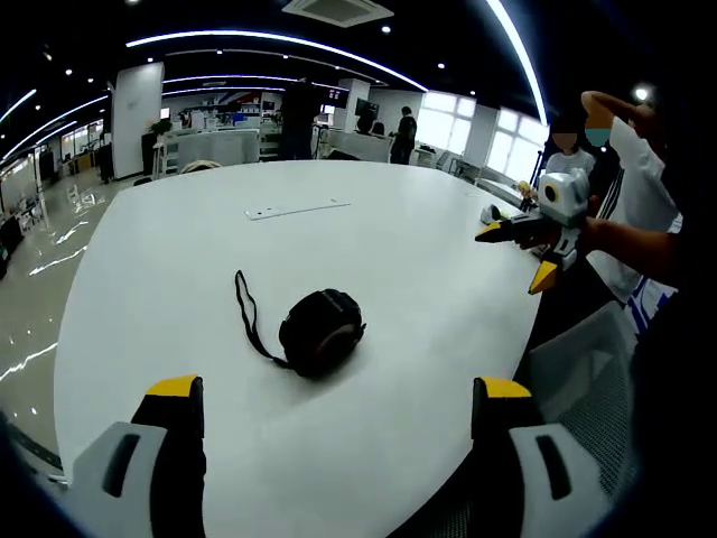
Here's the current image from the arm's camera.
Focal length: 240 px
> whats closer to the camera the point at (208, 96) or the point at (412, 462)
Looks like the point at (412, 462).
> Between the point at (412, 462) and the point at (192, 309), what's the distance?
Around 0.32 metres, point to point.
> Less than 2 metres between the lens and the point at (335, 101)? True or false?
False
